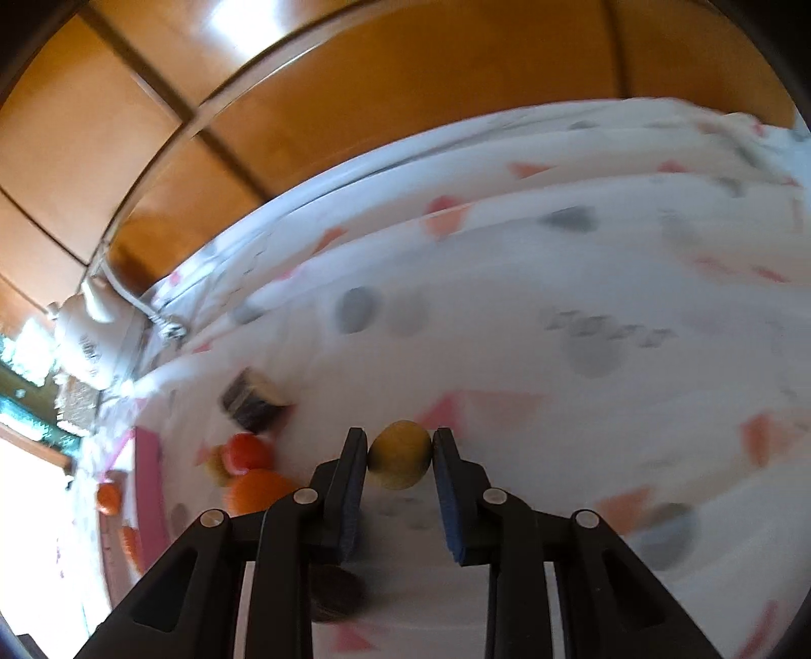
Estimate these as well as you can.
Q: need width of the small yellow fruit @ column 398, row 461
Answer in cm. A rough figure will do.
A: 2 cm
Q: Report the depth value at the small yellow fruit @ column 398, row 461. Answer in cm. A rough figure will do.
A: 11 cm
